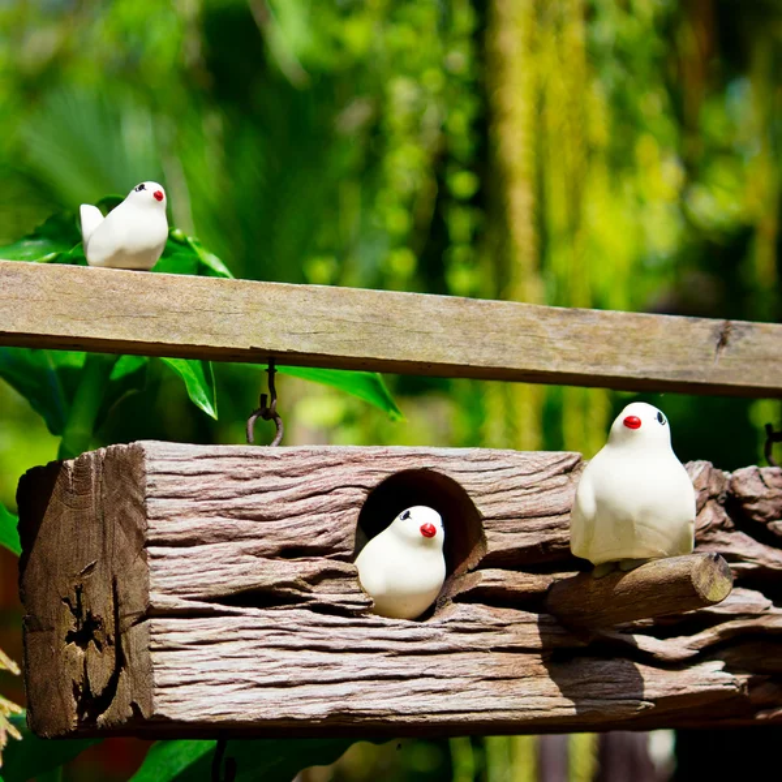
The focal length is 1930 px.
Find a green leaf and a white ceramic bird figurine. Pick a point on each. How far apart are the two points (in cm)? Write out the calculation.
Green leaf: at (351, 385), depth ≈ 100.9 cm
White ceramic bird figurine: at (634, 497), depth ≈ 85.9 cm
Offset in the image plane ≈ 13.9 cm
Depth offset = 100.9 - 85.9 = 15.0 cm
Straight-line distance = √(offset in the image plane² + depth offset²) = √(13.9² + 15.0²) = 20.5 cm
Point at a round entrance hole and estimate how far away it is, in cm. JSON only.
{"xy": [437, 499], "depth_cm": 94.2}
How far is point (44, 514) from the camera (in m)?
0.892
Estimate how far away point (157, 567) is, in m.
0.818
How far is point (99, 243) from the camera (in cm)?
89.5
